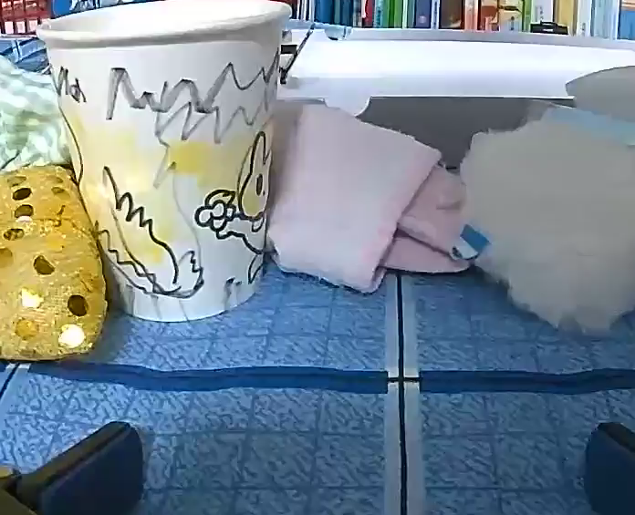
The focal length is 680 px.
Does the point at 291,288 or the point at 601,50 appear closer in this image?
the point at 291,288

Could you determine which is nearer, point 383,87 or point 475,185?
point 475,185

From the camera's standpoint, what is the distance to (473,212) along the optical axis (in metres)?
0.206

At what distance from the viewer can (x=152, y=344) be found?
193 mm

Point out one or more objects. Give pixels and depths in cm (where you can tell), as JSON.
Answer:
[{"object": "folded pink cloth", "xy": [346, 204], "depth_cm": 21.3}, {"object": "white fluffy puff", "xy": [574, 231], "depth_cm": 18.6}, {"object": "doodled paper cup", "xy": [172, 159], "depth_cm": 17.8}, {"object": "white box", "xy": [464, 77]}]

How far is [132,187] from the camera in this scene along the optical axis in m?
0.182

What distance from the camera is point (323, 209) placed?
0.214m

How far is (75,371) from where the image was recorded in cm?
17.8

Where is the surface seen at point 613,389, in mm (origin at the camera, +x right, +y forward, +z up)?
(78, 167, -35)

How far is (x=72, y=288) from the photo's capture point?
168 millimetres

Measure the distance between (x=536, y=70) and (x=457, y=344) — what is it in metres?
0.351

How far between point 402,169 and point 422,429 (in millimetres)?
98

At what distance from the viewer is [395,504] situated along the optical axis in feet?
0.454

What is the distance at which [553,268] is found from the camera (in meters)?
0.185

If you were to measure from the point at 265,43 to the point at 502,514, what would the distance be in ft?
0.440

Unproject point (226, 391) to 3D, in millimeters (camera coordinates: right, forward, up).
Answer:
(-24, 173, -34)

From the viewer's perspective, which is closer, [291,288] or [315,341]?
[315,341]

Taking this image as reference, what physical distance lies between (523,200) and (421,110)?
4.35 inches
